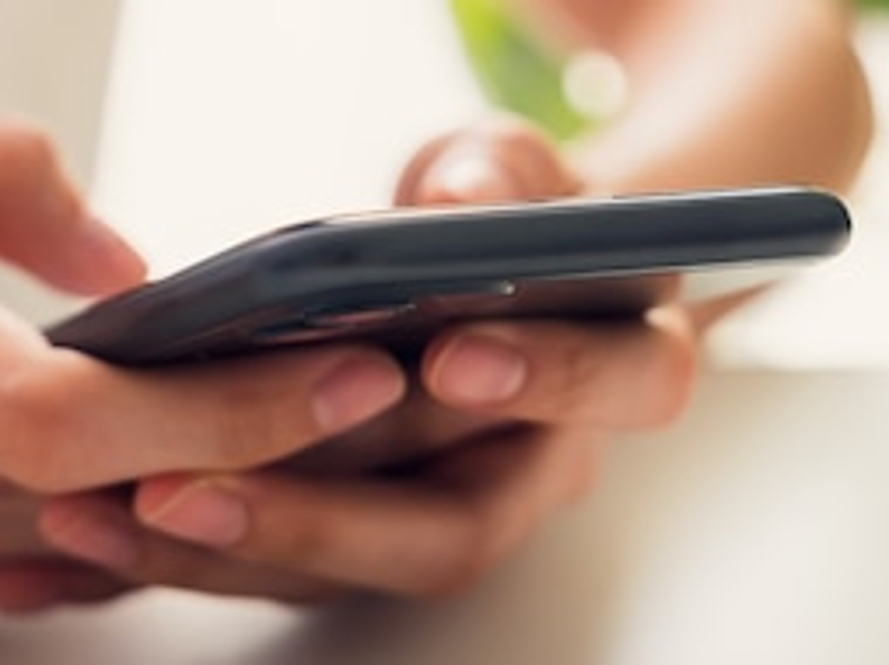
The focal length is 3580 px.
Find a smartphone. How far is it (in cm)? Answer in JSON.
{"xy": [460, 271], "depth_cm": 57.4}
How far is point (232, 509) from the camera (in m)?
0.672
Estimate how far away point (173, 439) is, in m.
0.632
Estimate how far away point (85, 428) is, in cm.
62.8
